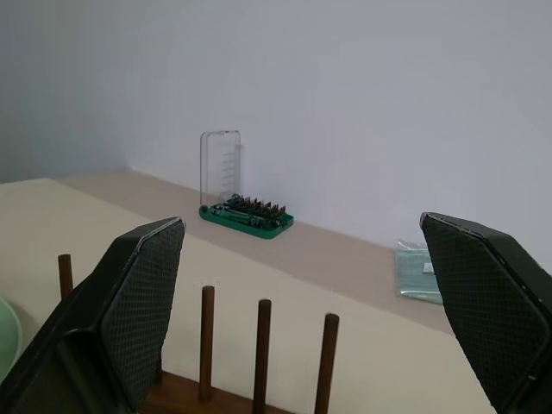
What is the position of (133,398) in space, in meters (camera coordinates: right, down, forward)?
(-0.027, 0.038, 0.067)

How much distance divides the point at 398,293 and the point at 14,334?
0.412m

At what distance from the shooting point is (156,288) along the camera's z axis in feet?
0.259

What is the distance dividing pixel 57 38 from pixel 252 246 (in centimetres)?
83.5

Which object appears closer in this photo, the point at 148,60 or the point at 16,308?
the point at 16,308

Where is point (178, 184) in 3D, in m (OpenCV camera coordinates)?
(-0.222, -0.056, 0.809)

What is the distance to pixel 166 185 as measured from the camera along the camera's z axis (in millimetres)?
799

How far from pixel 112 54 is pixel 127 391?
93.0cm

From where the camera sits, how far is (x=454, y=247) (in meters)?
0.084

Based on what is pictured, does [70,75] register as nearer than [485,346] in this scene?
No

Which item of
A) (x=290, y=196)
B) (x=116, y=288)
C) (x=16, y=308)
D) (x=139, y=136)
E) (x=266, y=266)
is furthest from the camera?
(x=139, y=136)

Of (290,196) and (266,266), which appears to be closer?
(266,266)

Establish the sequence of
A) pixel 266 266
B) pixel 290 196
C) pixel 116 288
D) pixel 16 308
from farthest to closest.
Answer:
pixel 290 196
pixel 266 266
pixel 16 308
pixel 116 288

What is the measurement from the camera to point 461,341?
82 mm

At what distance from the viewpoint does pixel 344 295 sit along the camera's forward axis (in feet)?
1.401

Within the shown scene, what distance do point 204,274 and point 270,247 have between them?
13.6 centimetres

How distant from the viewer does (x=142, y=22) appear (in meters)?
0.758

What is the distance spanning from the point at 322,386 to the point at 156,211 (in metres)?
0.504

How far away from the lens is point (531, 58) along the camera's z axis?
44.0 cm

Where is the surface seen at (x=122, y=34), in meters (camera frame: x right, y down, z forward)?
(-0.352, -0.407, 0.793)

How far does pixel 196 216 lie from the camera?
0.630m

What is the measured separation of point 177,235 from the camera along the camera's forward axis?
0.096 meters

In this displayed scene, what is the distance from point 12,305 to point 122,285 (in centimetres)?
35.7
